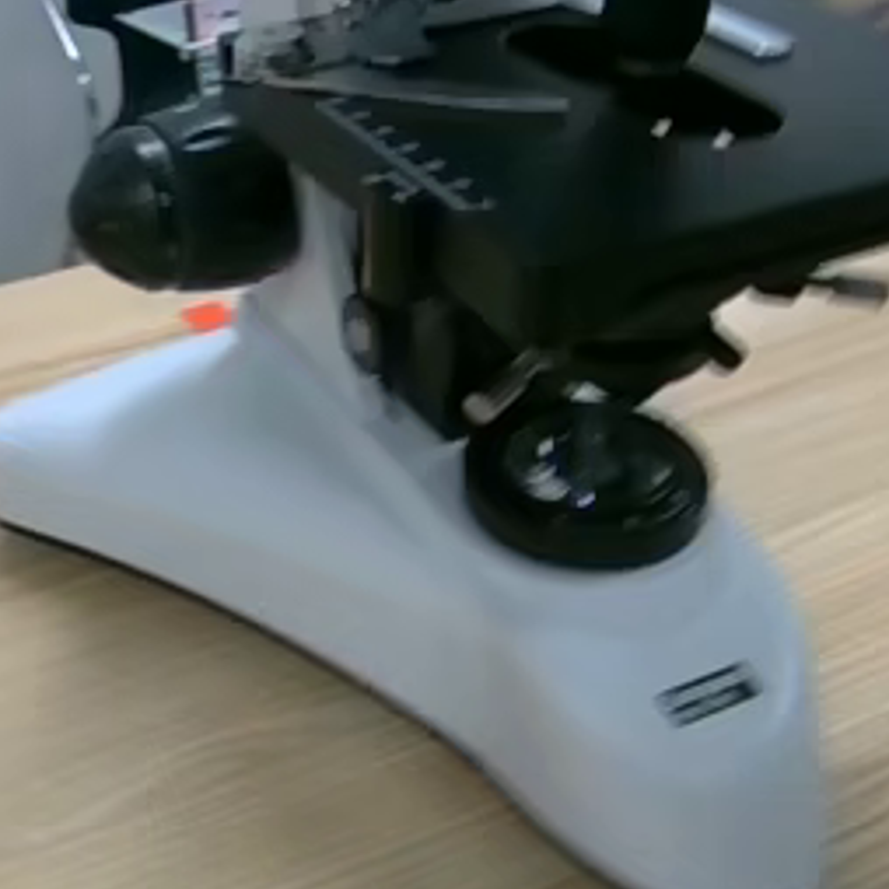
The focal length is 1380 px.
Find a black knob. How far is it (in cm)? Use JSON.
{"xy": [183, 204], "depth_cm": 37.6}
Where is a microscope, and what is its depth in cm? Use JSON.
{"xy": [495, 159], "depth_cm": 26.5}
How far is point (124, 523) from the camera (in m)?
0.430
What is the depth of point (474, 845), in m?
0.367
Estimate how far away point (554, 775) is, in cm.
33.9
